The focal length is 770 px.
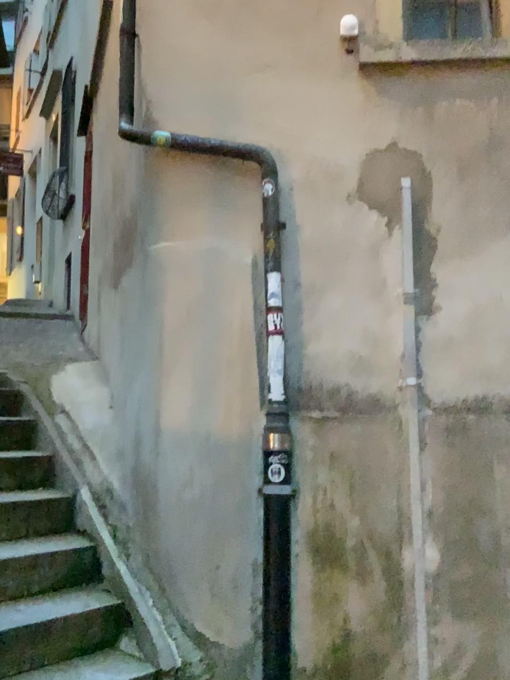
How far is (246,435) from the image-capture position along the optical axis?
320cm

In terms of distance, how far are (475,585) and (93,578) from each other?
5.34 feet

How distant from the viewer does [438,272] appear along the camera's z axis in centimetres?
331

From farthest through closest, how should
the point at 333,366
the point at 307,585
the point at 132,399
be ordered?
the point at 132,399 → the point at 333,366 → the point at 307,585

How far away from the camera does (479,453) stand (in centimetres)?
312

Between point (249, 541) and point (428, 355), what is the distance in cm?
105

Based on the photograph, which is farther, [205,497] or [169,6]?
[169,6]

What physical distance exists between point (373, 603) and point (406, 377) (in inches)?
35.2

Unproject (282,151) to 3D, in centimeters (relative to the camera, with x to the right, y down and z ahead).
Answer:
(12, -84, 345)

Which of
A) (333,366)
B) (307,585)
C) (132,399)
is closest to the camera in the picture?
(307,585)

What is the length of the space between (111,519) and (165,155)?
1.74 m

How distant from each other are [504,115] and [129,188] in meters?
1.74

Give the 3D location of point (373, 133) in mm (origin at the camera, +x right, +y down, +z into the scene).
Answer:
(527, -918, 3434)

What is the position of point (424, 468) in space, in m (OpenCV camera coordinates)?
(0.67, 0.51, 3.12)

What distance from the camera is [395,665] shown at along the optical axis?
2.98 metres

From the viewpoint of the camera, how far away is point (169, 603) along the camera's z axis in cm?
329

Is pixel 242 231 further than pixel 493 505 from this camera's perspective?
Yes

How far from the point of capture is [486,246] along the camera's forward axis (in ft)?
10.9

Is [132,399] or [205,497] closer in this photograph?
[205,497]

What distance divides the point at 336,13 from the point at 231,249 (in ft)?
3.94

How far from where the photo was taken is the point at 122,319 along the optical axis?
3.67m

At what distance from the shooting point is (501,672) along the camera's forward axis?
2950mm

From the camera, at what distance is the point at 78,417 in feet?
14.2
